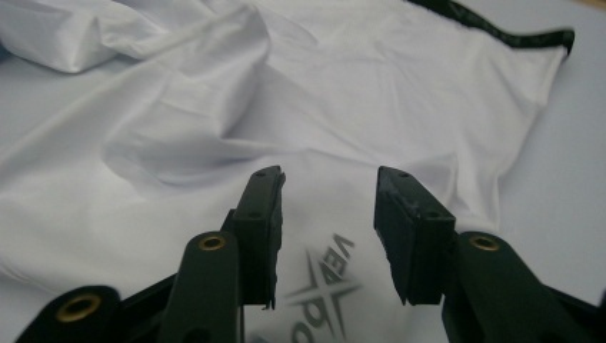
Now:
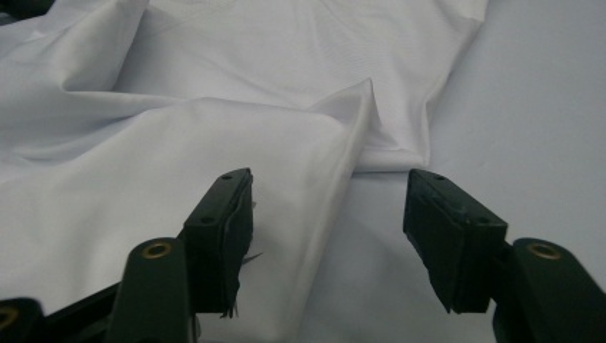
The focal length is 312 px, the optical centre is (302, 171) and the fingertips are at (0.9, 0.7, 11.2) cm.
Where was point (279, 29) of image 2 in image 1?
[364, 91]
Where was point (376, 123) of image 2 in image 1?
[455, 190]
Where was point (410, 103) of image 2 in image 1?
[480, 174]
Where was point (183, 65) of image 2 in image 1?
[285, 115]
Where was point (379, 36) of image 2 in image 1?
[452, 109]
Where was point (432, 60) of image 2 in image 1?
[500, 138]
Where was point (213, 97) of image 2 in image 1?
[314, 149]
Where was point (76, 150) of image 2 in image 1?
[204, 181]
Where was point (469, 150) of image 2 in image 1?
[534, 223]
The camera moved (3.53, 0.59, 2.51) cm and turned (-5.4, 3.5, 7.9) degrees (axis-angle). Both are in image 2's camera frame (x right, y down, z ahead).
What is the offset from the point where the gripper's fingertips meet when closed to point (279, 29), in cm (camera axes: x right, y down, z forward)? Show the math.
Same point in image 1: (364, 91)
Lens distortion: small
With the camera's turn undone = (364, 91) rotated by (5.4, -3.5, -7.9) degrees = (332, 53)
Disparity in x = 332 - 279 = 53 px
Pixels from centre = 332 - 302 = 30 px
Depth = (focal length * move right - pixels from centre * move ahead) / disparity = (312 * 3.53 - 30 * 2.51) / 53 = (1101.36 - 75.3) / 53 = 1026.06 / 53 = 19.4 cm
Right of the camera = (x - centre x) * depth / focal length = (279 - 302) * 19.4 / 312 = -1.4 cm
Down from the camera = (y - centre y) * depth / focal length = (29 - 171) * 19.4 / 312 = -8.8 cm
Offset = (right, down, depth) - fingertips = (-1.4, -8.8, 19.4) - (0.9, 0.7, 11.2) = (-2.3, -9.5, 8.2) cm
Would closing now pinch that exact spot? no
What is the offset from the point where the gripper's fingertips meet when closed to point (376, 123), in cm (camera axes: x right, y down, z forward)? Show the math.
Same point in image 1: (455, 190)
Lens distortion: small
With the camera's turn undone = (455, 190) rotated by (5.4, -3.5, -7.9) degrees = (431, 141)
Disparity in x = 431 - 376 = 55 px
Pixels from centre = 431 - 302 = 129 px
Depth = (focal length * move right - pixels from centre * move ahead) / disparity = (312 * 3.53 - 129 * 2.51) / 55 = (1101.36 - 323.79) / 55 = 777.57 / 55 = 14.1 cm
Right of the camera = (x - centre x) * depth / focal length = (376 - 302) * 14.1 / 312 = 3.3 cm
Down from the camera = (y - centre y) * depth / focal length = (123 - 171) * 14.1 / 312 = -2.2 cm
Offset = (right, down, depth) - fingertips = (3.3, -2.2, 14.1) - (0.9, 0.7, 11.2) = (2.4, -2.9, 2.9) cm
Would closing now pinch that exact spot? no
